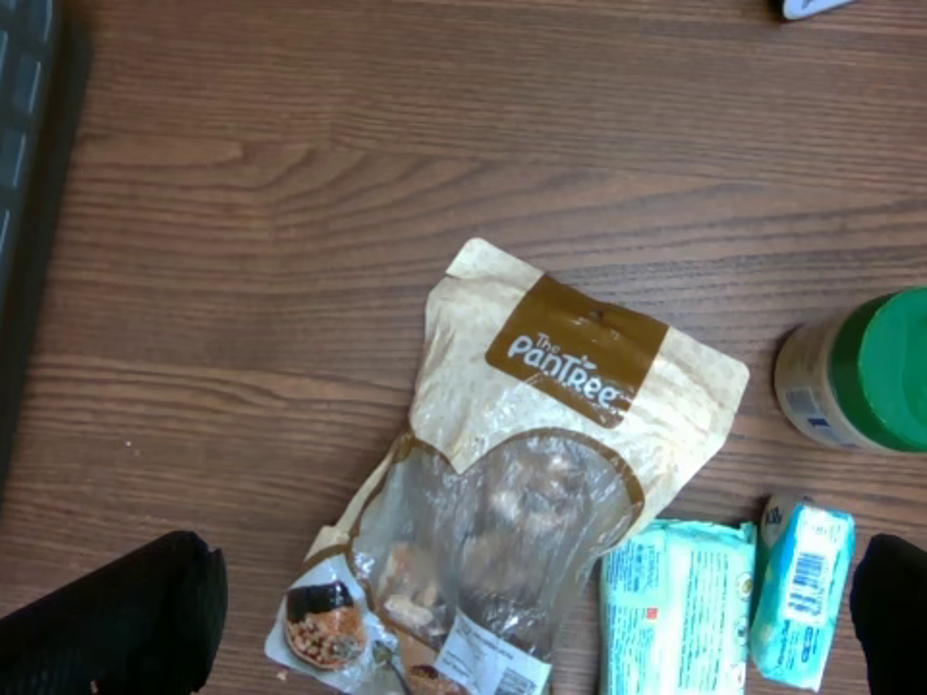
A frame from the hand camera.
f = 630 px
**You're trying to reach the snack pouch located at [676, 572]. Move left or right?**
right

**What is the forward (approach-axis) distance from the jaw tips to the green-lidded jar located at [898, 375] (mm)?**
141

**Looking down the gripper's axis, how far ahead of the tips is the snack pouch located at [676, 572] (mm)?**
143

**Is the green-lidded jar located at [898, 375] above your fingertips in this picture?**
yes

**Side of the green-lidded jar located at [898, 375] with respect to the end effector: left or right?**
right

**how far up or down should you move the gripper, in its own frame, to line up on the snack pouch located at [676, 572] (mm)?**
down: 147

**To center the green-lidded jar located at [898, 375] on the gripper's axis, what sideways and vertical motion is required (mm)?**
right: 148, down: 43

